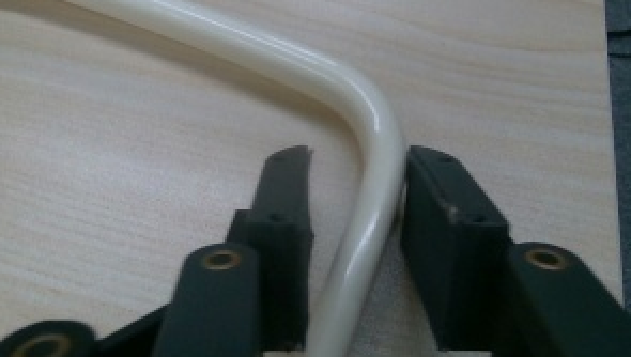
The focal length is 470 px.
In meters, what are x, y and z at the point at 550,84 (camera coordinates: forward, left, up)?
(0.130, -0.067, 0.027)

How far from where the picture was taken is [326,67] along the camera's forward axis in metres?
0.122

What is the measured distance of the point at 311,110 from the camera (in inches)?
5.01

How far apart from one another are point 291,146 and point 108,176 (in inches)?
1.89

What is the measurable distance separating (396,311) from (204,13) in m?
0.095

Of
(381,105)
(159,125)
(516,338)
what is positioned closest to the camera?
(516,338)

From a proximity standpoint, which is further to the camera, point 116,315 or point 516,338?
point 116,315

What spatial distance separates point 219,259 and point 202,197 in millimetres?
50

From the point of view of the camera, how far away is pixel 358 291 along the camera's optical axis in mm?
87

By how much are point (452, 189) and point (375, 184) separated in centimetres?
1.6

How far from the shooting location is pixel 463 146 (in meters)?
0.122

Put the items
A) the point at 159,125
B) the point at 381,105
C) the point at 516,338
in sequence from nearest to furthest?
1. the point at 516,338
2. the point at 381,105
3. the point at 159,125

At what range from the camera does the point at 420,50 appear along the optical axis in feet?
0.444

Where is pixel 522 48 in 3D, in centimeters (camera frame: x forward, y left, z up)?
(13.5, -6.1, 3.9)

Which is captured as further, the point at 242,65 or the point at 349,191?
the point at 242,65

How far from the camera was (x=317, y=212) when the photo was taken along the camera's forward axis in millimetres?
114

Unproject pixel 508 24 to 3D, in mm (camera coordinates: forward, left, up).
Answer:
(139, -59, 47)

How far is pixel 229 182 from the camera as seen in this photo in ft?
0.389

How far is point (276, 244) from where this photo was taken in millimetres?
71

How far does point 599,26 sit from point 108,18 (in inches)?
5.91

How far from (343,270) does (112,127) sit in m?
0.078

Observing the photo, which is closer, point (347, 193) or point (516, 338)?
point (516, 338)

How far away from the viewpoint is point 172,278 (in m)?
0.109
